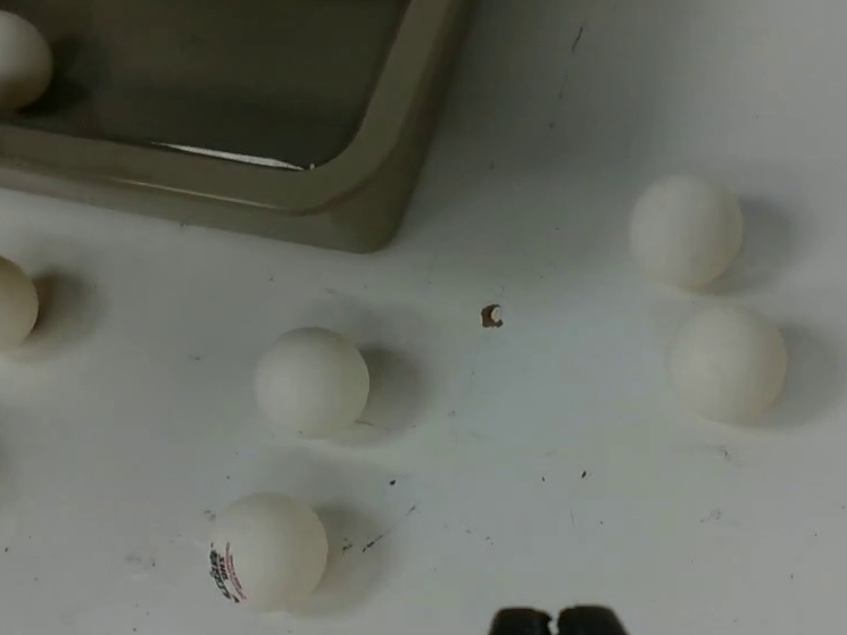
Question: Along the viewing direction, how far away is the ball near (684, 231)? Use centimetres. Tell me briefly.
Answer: The camera sees the ball near (684, 231) at a depth of 35.8 cm.

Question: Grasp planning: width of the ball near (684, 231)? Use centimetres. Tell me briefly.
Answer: The ball near (684, 231) has a width of 4.0 cm.

